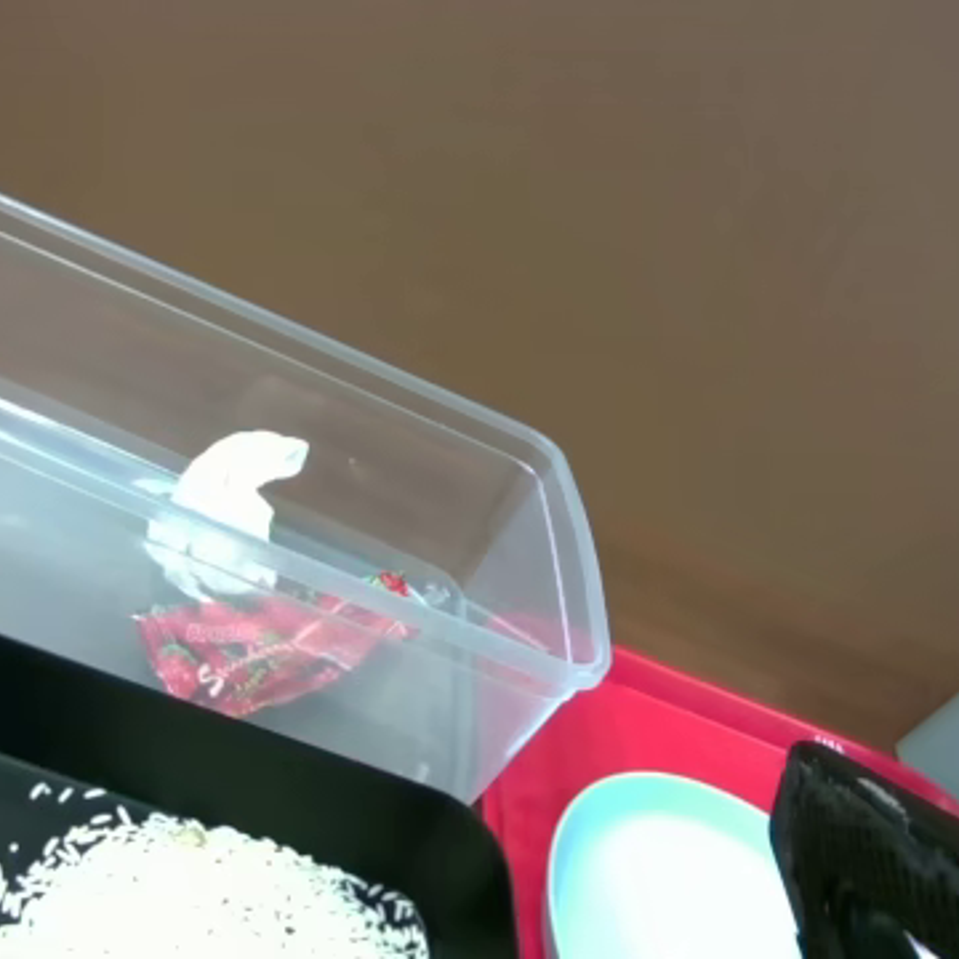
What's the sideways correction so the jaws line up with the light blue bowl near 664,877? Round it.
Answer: right: 5 inches
